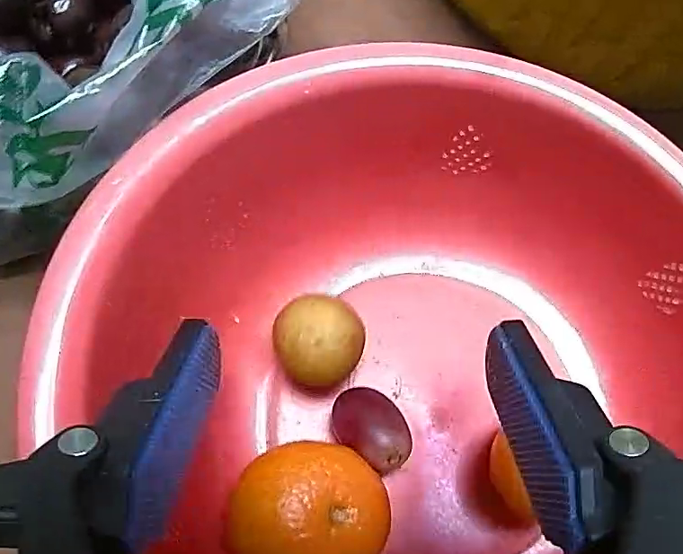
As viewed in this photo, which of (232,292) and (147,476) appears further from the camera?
(232,292)

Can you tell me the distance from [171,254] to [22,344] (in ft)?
0.235

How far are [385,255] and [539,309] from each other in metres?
0.056

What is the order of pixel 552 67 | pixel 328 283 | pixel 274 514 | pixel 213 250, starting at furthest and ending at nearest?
pixel 552 67
pixel 328 283
pixel 213 250
pixel 274 514

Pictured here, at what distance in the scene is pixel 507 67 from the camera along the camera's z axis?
0.510ft

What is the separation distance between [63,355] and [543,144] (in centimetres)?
14.5

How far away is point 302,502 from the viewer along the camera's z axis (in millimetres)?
117

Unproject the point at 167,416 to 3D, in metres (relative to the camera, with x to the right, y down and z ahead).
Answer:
(-0.029, 0.024, 0.088)

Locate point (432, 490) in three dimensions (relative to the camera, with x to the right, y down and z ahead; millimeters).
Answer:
(26, 62, 151)

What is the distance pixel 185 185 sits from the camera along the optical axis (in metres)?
0.130

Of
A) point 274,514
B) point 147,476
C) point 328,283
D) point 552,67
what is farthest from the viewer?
point 552,67

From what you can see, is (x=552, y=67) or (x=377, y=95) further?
(x=552, y=67)

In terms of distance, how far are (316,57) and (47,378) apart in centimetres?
10.9

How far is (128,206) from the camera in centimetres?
12.0

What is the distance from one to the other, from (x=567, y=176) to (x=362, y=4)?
0.148 m

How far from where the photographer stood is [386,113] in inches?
6.17

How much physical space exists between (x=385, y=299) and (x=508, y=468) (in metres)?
0.066

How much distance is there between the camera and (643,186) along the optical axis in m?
0.152

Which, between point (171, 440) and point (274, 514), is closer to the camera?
point (171, 440)

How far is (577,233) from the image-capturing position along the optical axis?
0.172m

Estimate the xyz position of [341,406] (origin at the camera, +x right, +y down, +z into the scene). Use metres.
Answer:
(0.000, 0.036, 0.149)

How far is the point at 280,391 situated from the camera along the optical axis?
0.158m

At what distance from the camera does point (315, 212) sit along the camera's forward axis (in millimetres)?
165
